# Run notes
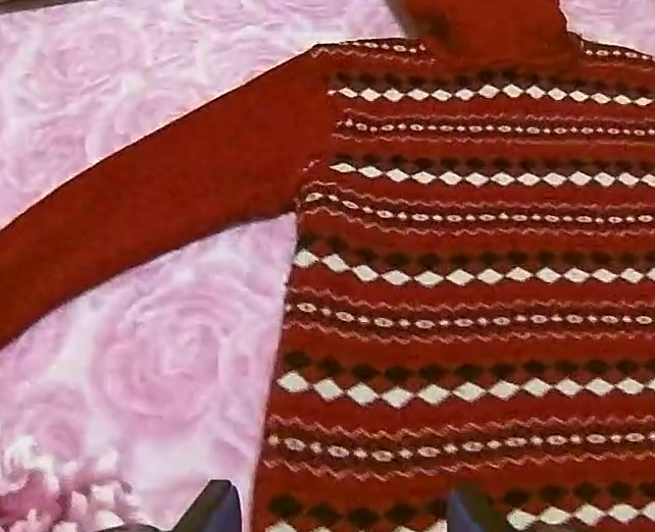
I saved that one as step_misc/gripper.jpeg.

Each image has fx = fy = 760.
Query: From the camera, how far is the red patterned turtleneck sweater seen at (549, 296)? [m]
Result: 0.555
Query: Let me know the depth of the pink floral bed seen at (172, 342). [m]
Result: 0.544
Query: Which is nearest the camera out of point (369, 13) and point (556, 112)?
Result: point (556, 112)
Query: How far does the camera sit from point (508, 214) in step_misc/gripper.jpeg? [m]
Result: 0.602
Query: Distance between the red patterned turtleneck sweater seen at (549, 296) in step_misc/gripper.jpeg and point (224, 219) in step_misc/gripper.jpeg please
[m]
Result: 0.258
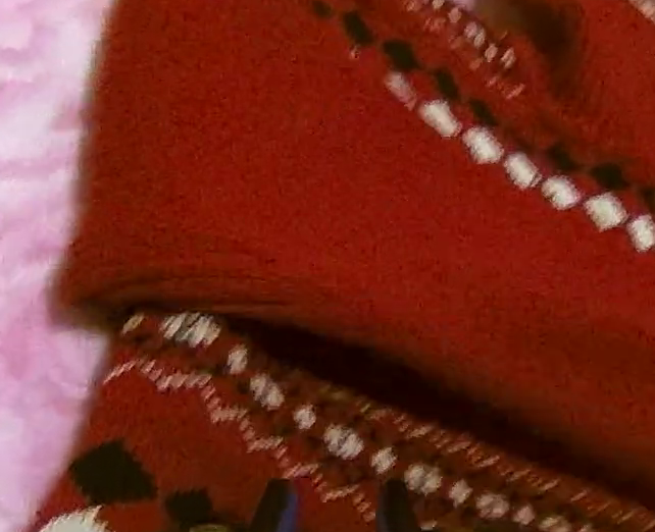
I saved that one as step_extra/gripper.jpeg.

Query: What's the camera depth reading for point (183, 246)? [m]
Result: 0.205
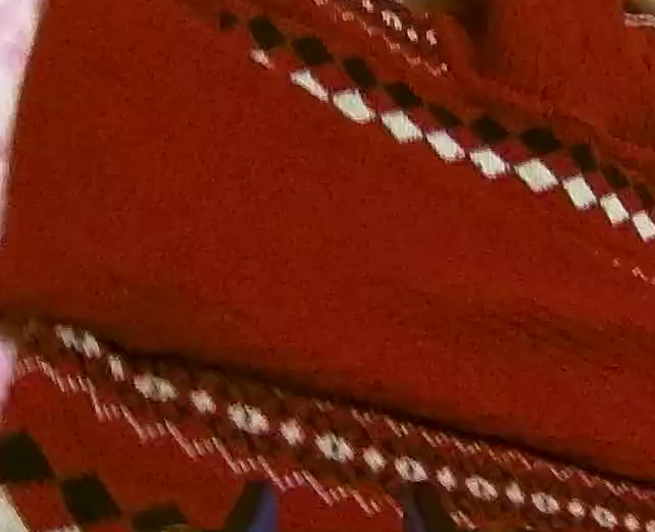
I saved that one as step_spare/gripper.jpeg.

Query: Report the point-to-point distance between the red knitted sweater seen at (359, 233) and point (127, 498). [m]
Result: 0.127
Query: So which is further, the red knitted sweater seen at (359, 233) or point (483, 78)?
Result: point (483, 78)
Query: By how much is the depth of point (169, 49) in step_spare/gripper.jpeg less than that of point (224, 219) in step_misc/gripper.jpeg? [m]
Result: 0.323
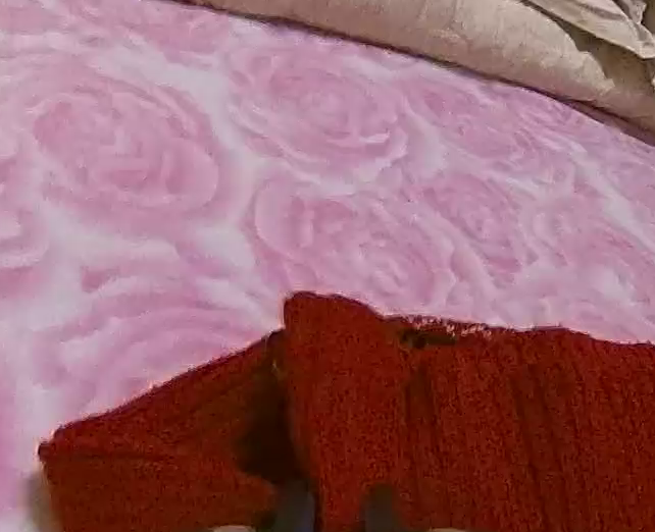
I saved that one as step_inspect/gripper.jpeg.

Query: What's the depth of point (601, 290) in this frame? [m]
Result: 0.401
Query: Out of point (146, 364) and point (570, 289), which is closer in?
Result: point (146, 364)
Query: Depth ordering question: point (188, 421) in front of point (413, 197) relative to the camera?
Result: Yep
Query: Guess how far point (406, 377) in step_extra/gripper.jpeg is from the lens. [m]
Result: 0.223
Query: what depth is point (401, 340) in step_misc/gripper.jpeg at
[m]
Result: 0.534
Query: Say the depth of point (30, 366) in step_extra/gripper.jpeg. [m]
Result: 0.180
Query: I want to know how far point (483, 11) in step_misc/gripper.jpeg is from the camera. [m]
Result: 0.726
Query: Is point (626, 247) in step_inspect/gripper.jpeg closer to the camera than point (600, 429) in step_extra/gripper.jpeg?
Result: Nope
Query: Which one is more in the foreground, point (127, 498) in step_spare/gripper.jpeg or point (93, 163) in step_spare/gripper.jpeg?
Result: point (127, 498) in step_spare/gripper.jpeg
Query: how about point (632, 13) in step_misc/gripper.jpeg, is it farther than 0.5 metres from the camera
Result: Yep
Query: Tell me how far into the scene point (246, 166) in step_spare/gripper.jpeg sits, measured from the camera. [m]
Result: 0.269
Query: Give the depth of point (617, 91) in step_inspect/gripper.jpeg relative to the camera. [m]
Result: 0.631
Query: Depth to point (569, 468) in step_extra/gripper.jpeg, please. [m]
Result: 0.241
